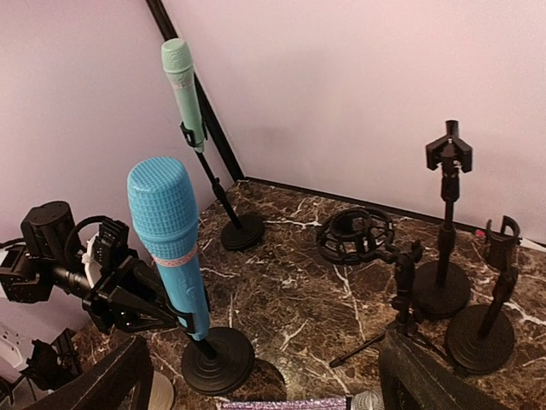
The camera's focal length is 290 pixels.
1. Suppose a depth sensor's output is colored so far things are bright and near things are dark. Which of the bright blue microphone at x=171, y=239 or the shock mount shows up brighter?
the shock mount
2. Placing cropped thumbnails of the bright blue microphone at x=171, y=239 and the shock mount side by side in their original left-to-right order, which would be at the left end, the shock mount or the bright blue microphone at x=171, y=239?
the bright blue microphone
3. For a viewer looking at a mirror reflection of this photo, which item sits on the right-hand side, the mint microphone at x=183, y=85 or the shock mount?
the mint microphone
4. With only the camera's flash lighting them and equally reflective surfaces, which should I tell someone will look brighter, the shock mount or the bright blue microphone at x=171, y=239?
the bright blue microphone
